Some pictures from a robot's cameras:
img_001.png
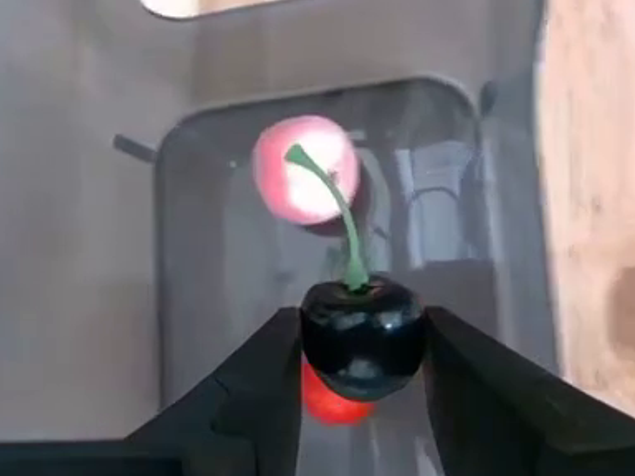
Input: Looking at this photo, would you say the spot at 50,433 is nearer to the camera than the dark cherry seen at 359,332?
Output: no
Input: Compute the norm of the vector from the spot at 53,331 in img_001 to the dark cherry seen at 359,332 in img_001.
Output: 159 millimeters
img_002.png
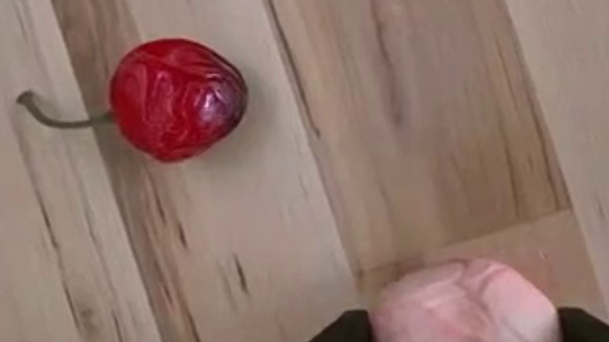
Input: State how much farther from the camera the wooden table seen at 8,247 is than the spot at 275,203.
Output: 20 millimeters
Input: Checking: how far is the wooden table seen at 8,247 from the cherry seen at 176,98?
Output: 61 millimeters
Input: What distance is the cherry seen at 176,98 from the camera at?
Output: 117 millimeters
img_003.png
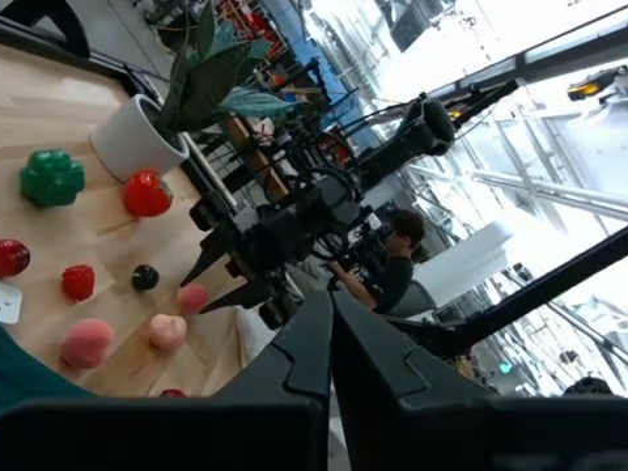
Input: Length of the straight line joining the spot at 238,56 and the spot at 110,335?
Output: 308 millimeters
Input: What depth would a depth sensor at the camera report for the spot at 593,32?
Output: 2150 millimeters
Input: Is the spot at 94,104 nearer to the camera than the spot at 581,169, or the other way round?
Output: the spot at 94,104
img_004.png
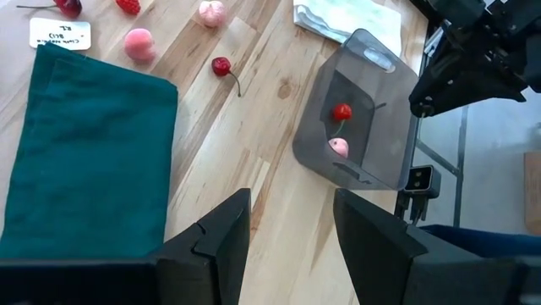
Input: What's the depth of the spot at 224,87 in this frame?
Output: 349 millimeters
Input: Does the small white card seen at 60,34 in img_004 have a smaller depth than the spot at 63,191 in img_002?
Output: no
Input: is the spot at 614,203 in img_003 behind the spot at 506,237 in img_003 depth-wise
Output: no
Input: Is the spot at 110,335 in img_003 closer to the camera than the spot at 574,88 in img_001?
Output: no
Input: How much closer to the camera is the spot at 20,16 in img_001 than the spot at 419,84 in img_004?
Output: 163 millimeters
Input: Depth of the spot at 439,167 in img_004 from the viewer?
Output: 2183 millimeters
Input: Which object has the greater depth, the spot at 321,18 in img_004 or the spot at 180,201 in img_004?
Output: the spot at 321,18 in img_004
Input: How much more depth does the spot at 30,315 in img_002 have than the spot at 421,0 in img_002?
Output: 27 millimeters
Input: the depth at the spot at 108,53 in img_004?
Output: 292 millimeters
